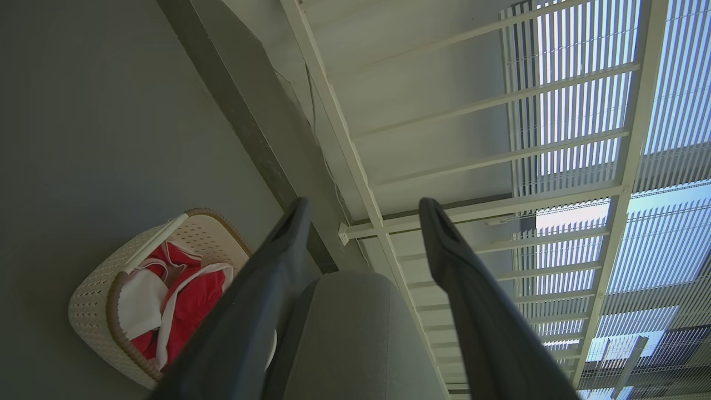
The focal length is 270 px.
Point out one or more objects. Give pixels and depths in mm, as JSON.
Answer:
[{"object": "basket", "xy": [91, 311], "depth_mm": 304}]

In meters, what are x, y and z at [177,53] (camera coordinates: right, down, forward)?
(-0.407, -0.316, 0.612)

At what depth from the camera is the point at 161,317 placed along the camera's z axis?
1.334 feet

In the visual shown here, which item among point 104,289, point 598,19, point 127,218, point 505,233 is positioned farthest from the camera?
point 505,233

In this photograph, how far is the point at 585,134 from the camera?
31.52 inches

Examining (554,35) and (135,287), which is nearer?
(135,287)

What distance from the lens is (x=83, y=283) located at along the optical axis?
0.35 meters

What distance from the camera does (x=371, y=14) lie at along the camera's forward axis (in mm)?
779

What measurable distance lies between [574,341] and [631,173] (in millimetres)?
978

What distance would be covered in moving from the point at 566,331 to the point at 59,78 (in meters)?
1.92

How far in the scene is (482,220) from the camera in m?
1.06

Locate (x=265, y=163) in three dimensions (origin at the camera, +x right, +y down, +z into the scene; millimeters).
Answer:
(-260, -80, 796)

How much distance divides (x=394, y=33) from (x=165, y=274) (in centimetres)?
83.2

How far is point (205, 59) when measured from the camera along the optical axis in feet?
2.11

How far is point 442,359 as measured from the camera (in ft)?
5.05

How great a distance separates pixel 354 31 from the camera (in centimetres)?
81.3

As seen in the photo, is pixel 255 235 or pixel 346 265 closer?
pixel 255 235

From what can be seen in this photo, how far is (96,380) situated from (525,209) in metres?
1.14
